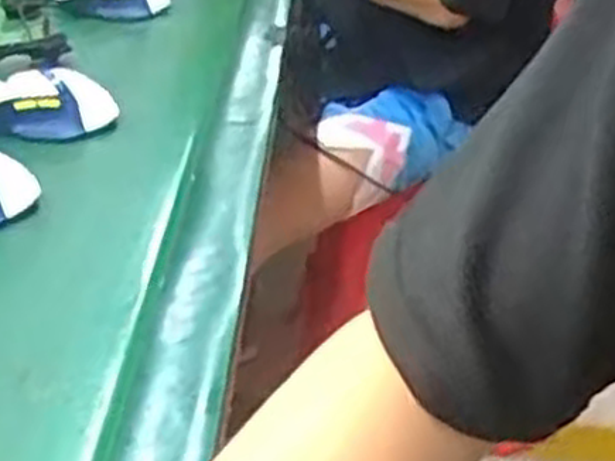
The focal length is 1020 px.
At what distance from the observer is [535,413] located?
379 mm

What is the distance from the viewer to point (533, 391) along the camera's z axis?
36.9 centimetres

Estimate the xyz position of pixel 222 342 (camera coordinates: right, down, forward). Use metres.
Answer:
(-0.047, 0.062, 0.567)

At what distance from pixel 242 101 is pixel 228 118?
3.3 cm

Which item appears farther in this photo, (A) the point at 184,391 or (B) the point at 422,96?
(B) the point at 422,96

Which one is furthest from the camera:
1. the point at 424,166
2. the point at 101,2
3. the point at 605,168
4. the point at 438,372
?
the point at 424,166

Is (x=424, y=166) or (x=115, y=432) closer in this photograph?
(x=115, y=432)

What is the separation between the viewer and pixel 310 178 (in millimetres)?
1293

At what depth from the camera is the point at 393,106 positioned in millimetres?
1343

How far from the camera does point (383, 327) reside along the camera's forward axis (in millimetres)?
392

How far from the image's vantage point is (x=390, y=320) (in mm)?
389

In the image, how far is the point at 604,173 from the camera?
1.008 feet

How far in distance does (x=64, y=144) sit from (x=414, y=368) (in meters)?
0.491

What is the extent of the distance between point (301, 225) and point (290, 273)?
32.5 cm

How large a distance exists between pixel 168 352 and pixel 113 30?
0.564m

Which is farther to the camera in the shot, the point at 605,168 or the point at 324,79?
the point at 324,79

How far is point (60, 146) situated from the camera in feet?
2.607

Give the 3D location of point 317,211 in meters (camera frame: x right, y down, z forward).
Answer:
(0.012, -0.024, 1.291)

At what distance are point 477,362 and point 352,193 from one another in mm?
937

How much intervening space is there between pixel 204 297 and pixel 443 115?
2.511 feet

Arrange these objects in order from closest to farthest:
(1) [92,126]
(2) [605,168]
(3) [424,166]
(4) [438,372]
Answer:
(2) [605,168], (4) [438,372], (1) [92,126], (3) [424,166]

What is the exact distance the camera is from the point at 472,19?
4.050 ft

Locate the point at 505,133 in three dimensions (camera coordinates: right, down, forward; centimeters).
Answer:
(6.5, -3.2, 33.8)
